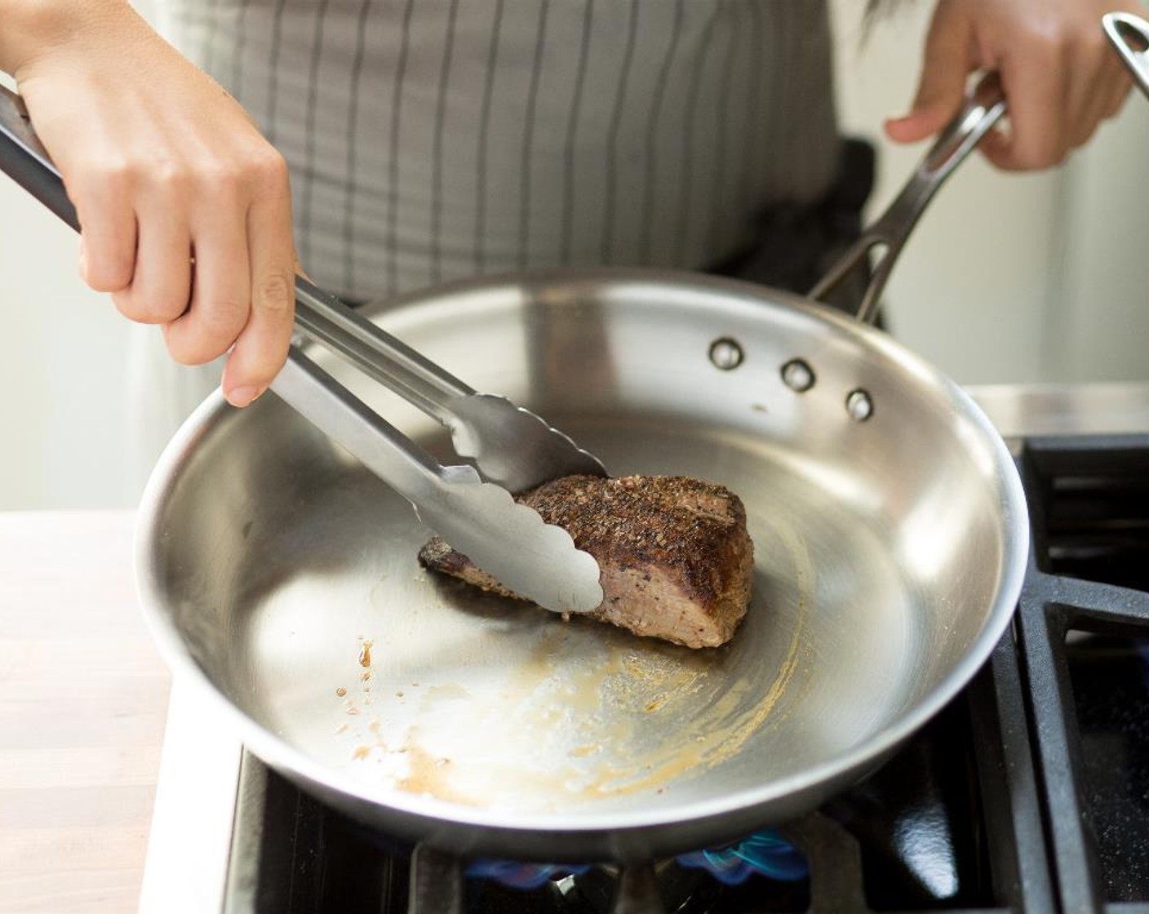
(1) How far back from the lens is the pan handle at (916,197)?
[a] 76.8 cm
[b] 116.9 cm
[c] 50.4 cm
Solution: [a]
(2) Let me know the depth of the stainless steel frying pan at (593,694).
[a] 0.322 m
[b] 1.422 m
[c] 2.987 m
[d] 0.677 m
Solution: [d]
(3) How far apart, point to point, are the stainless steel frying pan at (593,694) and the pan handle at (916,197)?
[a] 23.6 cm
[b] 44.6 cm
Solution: [a]
